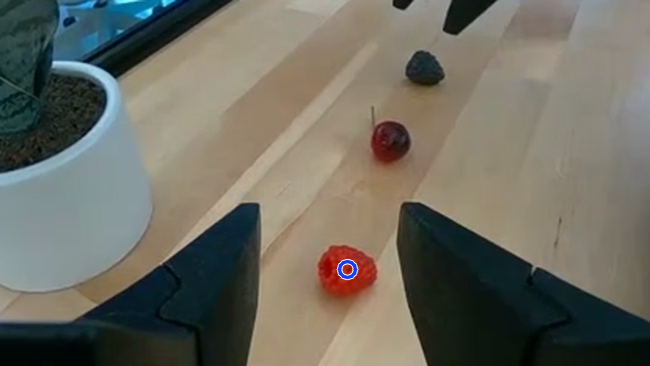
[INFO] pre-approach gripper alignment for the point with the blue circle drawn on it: Right: 0.02 meters and down: 0.08 meters.
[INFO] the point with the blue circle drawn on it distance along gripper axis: 0.10 meters.
